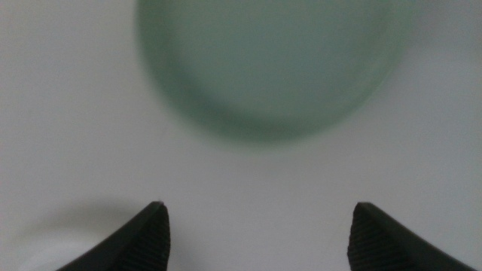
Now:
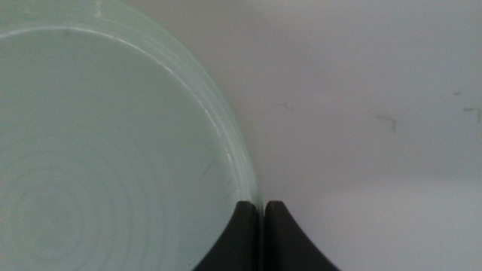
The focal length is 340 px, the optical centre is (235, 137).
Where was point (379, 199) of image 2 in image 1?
[470, 29]
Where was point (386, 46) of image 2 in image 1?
out of view
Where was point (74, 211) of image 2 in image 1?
[275, 37]
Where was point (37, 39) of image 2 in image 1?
out of view
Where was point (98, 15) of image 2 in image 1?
out of view
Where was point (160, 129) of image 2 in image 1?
out of view
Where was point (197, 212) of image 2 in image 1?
[354, 36]
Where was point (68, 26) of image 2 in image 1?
out of view
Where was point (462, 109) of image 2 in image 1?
out of view
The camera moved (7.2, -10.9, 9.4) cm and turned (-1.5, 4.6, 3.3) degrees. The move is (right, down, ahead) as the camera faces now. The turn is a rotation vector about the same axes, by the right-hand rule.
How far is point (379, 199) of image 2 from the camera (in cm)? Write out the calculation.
Match in image 1: (470, 29)
Lens distortion: small
With the camera's turn undone = (470, 29) rotated by (1.5, -4.6, -3.3) degrees = (427, 13)
Shift in y = 13 - 199 = -186 px
Pixels from centre = 13 - 137 = -124 px
Depth = (focal length * move down - pixels from centre * move ahead) / shift = (340 * (-10.9) - (-124) * 9.4) / (-186) = (-3706 - (-1165.6)) / (-186) = -2540.4 / (-186) = 13.7 cm
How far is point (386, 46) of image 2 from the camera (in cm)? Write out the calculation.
Match in image 1: out of view, so can't triangulate
Depth by eye ~ 13.9 cm
